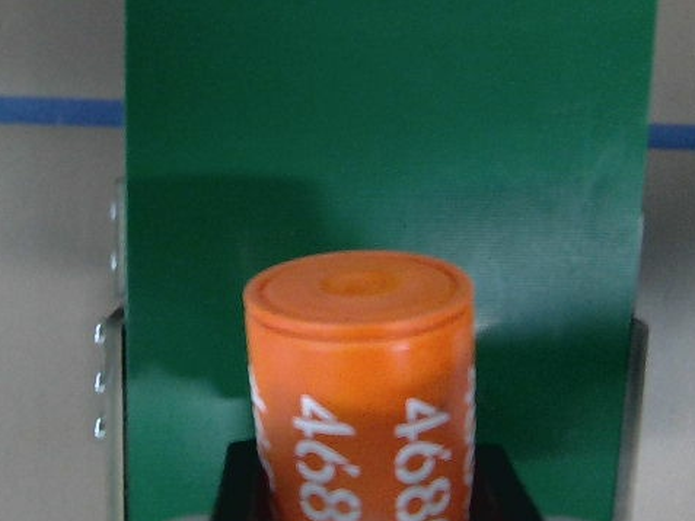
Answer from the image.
<question>How much farther from the camera is point (x=424, y=243) than point (x=293, y=328)?
(A) 7 cm
(B) 4 cm
(C) 12 cm</question>
<answer>(A)</answer>
<question>Is the distance from the camera to point (x=389, y=67) greater than the distance to point (x=654, y=290)?
(A) No
(B) Yes</question>
<answer>(A)</answer>
<question>Which of these two is further from the camera: point (x=432, y=195), point (x=241, y=462)?
(A) point (x=432, y=195)
(B) point (x=241, y=462)</question>
<answer>(A)</answer>
<question>does point (x=265, y=130) exceed 30 cm in distance from the camera
(A) No
(B) Yes</question>
<answer>(A)</answer>
